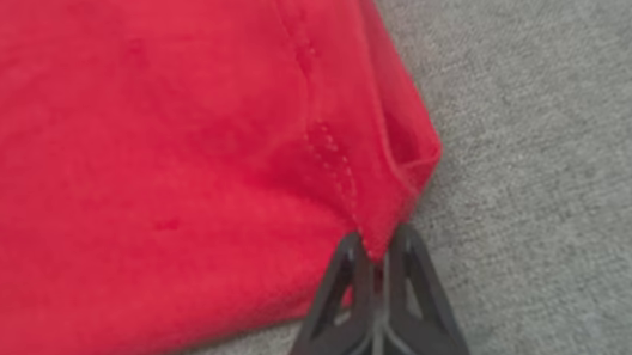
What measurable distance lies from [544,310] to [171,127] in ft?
0.279

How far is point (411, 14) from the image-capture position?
4.94 inches

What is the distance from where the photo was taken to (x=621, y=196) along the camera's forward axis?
3.89 inches

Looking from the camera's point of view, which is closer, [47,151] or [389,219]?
[389,219]

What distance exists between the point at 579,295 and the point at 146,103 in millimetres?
99

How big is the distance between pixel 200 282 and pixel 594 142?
0.079 meters

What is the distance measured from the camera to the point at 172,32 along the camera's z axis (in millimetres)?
141

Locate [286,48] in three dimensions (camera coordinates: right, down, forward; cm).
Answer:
(-0.6, -2.8, 12.9)

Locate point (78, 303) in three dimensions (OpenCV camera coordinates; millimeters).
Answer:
(-48, 26, 124)

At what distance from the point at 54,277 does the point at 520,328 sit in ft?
0.309

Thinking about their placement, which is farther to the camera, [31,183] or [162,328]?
[31,183]

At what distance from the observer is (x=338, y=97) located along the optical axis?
0.116m

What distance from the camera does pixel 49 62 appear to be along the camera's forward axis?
150 mm

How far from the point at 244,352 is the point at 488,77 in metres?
0.071

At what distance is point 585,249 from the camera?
0.322 feet

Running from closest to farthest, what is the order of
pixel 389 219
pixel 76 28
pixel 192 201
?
pixel 389 219 < pixel 192 201 < pixel 76 28

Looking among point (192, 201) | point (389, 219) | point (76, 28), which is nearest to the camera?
point (389, 219)

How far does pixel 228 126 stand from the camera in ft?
0.416

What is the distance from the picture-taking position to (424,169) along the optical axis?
108 millimetres

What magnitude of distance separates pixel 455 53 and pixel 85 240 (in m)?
0.086

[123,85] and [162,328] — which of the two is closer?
[162,328]

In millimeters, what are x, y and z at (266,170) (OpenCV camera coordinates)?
(-10, -1, 121)

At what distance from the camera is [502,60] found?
11.5 centimetres
